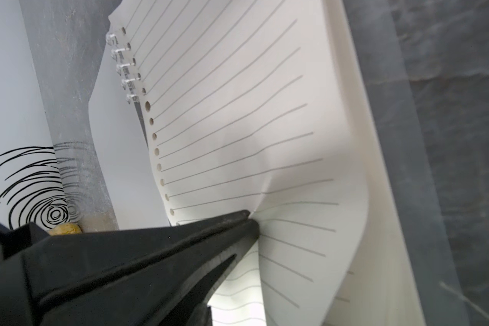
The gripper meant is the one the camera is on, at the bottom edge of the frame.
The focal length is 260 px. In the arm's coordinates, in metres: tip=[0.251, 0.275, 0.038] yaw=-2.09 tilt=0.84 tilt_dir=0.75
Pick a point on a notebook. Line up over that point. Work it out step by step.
Notebook: pixel (230, 55)
Spot straight below the gripper: (274, 293)
Error right in the image ≈ -0.033 m
Error up in the image ≈ 0.090 m
Image right, in the arm's axes = (cos(yaw), sin(yaw)) = (cos(-2.09), sin(-2.09)) = (-0.496, -0.868)
Image up, in the arm's axes = (-sin(yaw), cos(yaw)) = (0.868, -0.496)
Move = error right × image right + error up × image up = -0.033 × (-0.496, -0.868) + 0.090 × (0.868, -0.496) = (0.094, -0.016) m
New position = tip + move = (0.251, 0.275) + (0.094, -0.016) = (0.345, 0.259) m
Distance to move = √(0.094² + (-0.016)²) = 0.095 m
Lined up before the move (within 0.02 m)? 0.095 ≥ 0.02, so no
